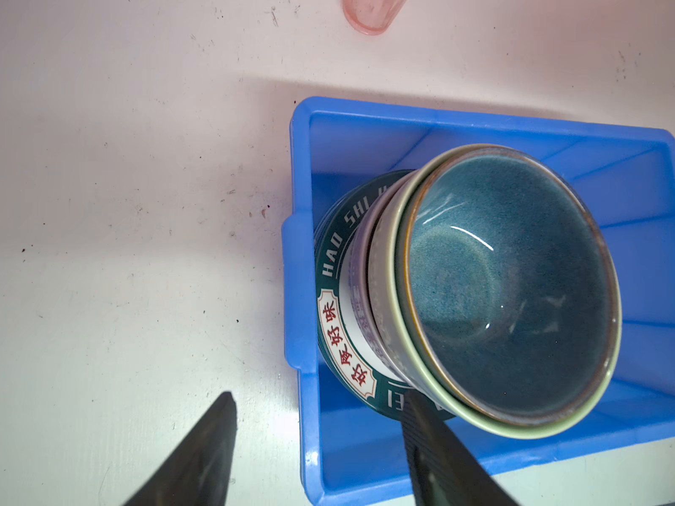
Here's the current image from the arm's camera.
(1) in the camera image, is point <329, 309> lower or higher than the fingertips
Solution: higher
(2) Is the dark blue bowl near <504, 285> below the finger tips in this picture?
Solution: no
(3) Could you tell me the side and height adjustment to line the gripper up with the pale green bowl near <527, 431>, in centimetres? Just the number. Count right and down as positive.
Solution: (+10.5, +5.2)
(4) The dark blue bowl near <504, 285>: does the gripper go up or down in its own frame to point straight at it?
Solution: down
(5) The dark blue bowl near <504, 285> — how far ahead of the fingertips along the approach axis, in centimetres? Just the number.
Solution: 11.5
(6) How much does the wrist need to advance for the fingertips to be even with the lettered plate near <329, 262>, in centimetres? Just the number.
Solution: 14.0
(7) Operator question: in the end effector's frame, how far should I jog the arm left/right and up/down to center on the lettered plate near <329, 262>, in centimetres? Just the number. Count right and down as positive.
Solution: (+1.0, +2.6)
